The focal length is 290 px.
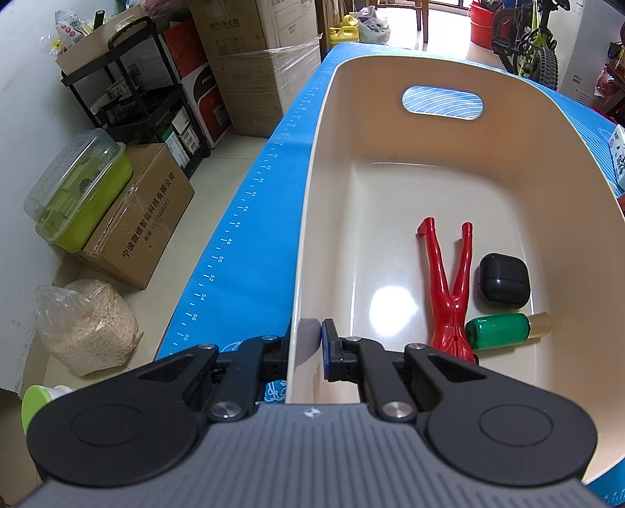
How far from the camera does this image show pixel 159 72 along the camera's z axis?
27.97 inches

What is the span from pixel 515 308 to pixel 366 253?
0.137 metres

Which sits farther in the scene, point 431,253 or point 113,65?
point 113,65

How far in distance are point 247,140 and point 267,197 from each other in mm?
869

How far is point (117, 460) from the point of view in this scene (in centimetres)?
3.4

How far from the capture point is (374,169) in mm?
284

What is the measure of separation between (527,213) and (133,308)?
931mm

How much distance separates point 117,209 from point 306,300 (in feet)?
2.432

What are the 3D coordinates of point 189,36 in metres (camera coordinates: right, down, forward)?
(-0.392, -0.695, 0.673)

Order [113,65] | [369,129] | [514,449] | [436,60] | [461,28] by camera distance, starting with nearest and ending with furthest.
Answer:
1. [514,449]
2. [436,60]
3. [369,129]
4. [113,65]
5. [461,28]

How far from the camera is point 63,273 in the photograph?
0.760 m

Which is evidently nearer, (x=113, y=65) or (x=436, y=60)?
(x=436, y=60)

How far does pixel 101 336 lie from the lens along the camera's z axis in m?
0.579

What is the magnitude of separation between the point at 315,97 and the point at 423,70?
200mm

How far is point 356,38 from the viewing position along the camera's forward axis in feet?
3.549

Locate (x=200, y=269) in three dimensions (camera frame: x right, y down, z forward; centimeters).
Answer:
(-10.4, 1.3, 25.5)

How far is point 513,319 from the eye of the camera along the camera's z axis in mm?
176

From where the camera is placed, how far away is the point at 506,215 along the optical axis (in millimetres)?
242

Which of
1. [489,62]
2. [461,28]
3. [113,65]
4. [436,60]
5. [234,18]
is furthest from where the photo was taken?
[461,28]

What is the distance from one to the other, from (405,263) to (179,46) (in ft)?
3.051

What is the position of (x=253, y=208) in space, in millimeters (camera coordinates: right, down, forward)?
(-58, -46, 282)

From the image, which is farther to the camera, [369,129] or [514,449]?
[369,129]

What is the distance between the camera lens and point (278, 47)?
0.714 m
